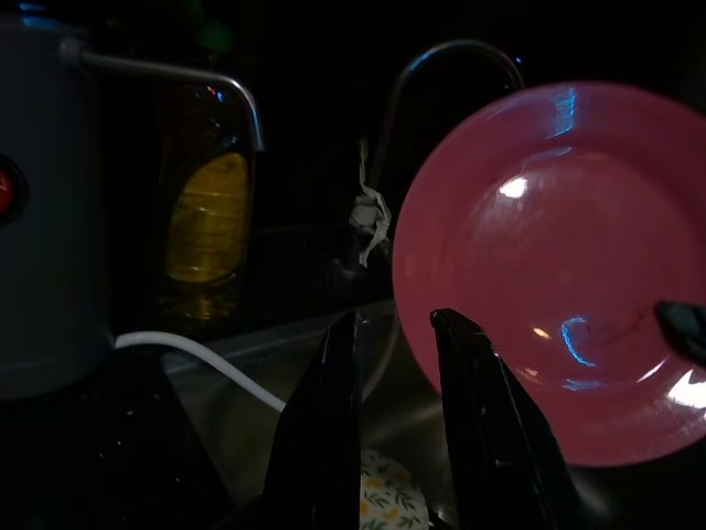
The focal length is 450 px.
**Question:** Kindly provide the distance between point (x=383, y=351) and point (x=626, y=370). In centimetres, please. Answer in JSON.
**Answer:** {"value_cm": 34}

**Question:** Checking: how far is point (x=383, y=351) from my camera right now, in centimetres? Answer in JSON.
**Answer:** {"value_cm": 55}

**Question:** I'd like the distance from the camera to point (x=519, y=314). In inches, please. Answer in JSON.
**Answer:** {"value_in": 10}

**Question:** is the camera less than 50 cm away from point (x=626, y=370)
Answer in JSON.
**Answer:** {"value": true}

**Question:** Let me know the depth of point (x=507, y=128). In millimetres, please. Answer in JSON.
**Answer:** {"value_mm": 259}

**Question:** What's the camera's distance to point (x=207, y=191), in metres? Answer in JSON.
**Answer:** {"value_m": 0.39}

